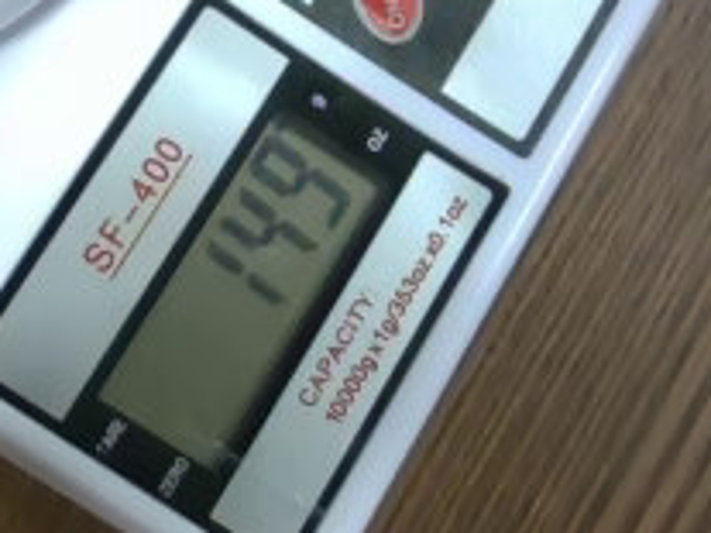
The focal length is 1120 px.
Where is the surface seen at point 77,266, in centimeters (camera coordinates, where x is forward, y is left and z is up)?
(15.5, 3.9, 0.0)

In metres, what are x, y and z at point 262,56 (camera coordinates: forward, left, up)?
(0.170, 0.014, 0.031)

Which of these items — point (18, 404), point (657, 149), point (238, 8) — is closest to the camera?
point (18, 404)

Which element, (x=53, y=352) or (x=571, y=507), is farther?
(x=571, y=507)

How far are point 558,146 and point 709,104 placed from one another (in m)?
0.040

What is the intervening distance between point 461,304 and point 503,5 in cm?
4.8

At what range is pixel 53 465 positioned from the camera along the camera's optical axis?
0.490 feet

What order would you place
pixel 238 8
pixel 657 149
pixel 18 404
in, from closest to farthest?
1. pixel 18 404
2. pixel 238 8
3. pixel 657 149

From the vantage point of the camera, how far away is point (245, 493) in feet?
0.518

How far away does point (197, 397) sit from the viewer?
15.8cm

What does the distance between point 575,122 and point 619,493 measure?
5.9cm

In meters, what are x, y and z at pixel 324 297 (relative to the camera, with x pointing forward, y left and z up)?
(0.167, 0.005, -0.005)

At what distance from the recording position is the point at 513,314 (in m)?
0.193

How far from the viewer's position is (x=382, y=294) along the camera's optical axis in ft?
0.558

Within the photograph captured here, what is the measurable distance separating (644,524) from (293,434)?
63 millimetres

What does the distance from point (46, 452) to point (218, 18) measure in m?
0.069

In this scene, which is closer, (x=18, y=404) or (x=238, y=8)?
(x=18, y=404)

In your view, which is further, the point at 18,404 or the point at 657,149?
the point at 657,149

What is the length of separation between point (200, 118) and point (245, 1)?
20 mm

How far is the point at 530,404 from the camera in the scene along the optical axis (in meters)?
0.191

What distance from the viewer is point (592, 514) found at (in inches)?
7.43

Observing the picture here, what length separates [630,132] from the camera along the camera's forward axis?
0.675ft

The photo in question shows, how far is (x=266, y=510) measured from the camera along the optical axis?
159 mm
